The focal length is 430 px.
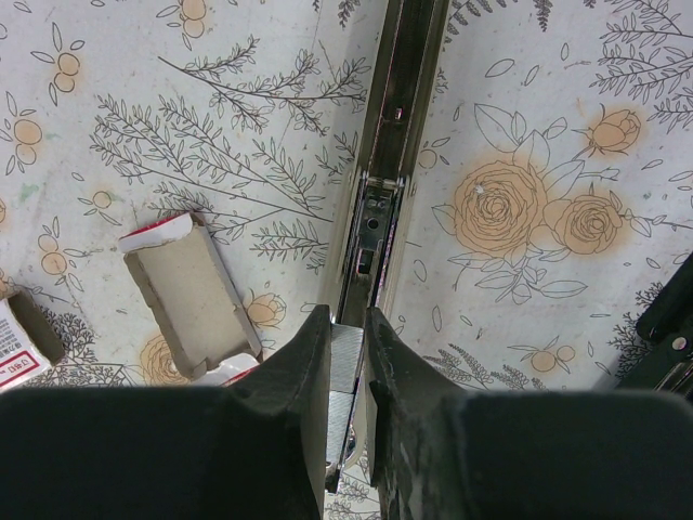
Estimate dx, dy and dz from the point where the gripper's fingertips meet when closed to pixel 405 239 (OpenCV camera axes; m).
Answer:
(0.025, -0.030, 0.039)

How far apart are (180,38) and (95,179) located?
0.074 metres

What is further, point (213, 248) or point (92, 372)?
point (92, 372)

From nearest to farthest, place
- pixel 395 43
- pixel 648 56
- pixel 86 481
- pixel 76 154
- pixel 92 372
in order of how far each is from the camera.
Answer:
pixel 86 481, pixel 395 43, pixel 648 56, pixel 76 154, pixel 92 372

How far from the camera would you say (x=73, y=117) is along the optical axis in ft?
0.612

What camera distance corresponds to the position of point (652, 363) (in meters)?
0.180

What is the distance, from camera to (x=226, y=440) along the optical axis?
0.037 m

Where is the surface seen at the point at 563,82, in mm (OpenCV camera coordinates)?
(88, -75, 173)

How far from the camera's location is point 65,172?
0.632ft

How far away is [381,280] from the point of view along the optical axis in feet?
0.551

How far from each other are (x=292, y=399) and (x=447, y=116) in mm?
146

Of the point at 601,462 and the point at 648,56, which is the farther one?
the point at 648,56

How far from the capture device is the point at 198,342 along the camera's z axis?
0.682 ft

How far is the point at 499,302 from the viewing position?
7.71 inches

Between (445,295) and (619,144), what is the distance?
3.82 inches

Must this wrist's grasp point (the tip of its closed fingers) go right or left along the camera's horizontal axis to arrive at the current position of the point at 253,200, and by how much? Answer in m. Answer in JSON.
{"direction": "left", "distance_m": 0.043}

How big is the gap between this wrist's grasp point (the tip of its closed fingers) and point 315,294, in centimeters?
5.3

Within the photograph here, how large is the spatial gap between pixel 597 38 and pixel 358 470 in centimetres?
22.6

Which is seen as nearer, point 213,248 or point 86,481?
point 86,481

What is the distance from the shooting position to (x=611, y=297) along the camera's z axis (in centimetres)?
19.2

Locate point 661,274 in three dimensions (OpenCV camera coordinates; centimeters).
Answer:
(14.0, 0.4, 18.8)

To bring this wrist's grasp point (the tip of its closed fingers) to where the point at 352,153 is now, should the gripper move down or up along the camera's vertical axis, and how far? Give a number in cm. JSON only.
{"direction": "up", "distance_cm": 6.7}

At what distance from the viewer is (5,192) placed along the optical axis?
196 millimetres

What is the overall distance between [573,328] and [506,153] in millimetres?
88

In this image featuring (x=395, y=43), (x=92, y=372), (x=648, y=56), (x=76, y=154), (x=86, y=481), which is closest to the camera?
(x=86, y=481)

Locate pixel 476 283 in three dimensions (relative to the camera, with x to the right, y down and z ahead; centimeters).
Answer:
(5.8, 0.8, 19.4)

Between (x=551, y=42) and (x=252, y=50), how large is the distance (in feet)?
0.401
